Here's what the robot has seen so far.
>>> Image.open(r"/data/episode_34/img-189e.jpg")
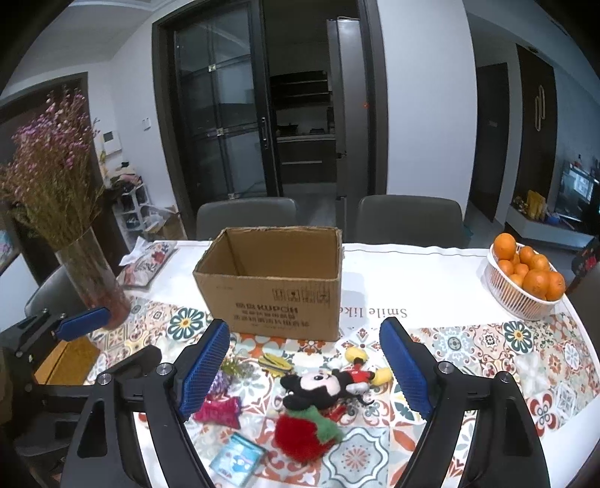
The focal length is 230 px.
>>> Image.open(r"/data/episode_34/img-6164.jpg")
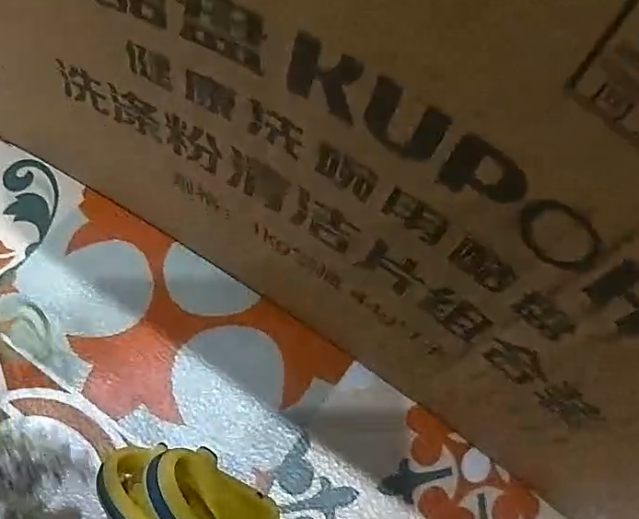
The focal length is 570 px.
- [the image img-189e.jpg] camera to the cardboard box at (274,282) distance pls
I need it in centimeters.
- 31.5 centimeters from the camera.
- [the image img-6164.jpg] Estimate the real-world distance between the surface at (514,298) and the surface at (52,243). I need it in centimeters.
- My estimate is 12.5 centimeters.
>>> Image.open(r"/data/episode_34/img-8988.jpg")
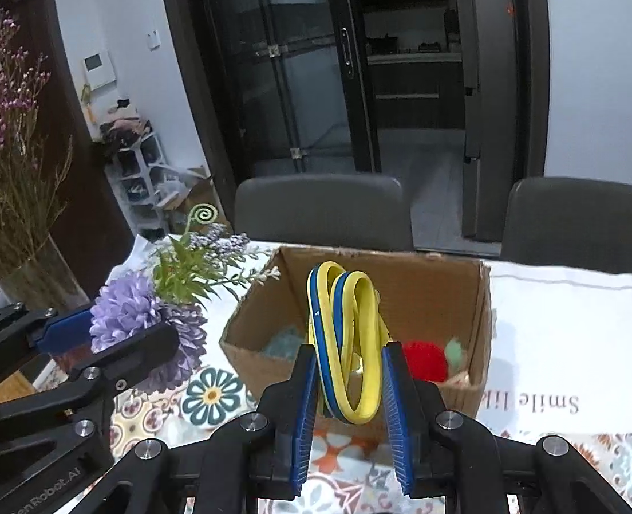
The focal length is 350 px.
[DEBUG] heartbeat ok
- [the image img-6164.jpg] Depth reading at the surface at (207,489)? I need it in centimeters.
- It's roughly 10.7 centimeters from the lens.
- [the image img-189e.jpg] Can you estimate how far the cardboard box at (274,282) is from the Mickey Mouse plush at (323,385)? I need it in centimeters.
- ~15.5 centimeters
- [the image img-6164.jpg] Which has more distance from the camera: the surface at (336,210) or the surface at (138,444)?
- the surface at (138,444)
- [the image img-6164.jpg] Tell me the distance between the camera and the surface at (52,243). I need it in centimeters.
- It's about 15.1 centimeters away.
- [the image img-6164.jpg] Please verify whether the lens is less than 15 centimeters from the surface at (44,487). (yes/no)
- Yes.
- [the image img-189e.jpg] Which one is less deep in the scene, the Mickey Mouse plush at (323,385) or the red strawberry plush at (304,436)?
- Should be the red strawberry plush.
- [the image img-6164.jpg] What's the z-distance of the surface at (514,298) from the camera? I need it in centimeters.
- About 9.1 centimeters from the camera.
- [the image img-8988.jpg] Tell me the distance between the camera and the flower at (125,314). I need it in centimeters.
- About 14.0 centimeters from the camera.
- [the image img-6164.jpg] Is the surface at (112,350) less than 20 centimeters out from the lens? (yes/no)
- Yes.
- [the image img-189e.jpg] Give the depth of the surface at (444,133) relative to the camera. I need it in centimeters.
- 103.0 centimeters or so.
